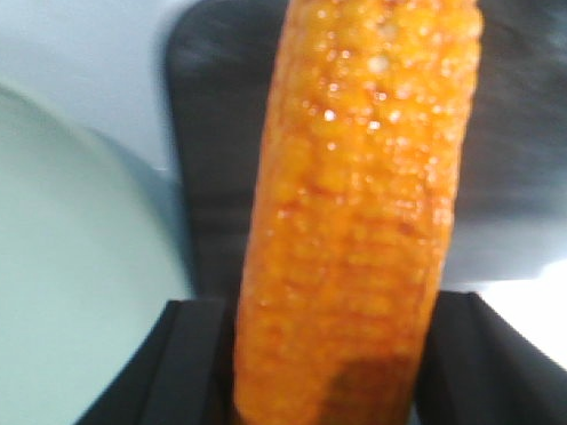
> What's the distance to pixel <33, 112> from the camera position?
~197 mm
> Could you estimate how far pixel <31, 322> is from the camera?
~222 mm
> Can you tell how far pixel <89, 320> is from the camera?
~216 mm
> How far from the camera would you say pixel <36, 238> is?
~214 mm
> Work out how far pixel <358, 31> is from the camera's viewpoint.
~86 mm
